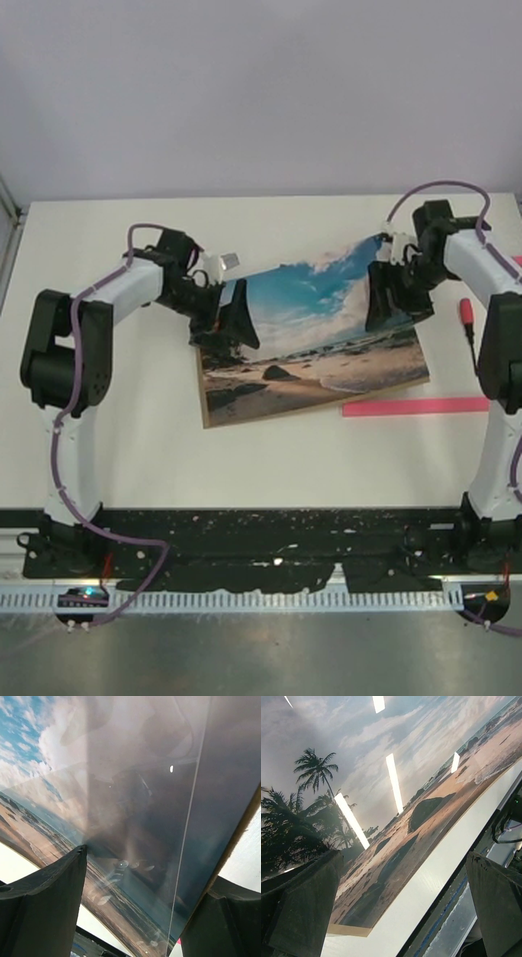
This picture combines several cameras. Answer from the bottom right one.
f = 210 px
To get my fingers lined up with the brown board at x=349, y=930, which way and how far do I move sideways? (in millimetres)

Left: 58 mm

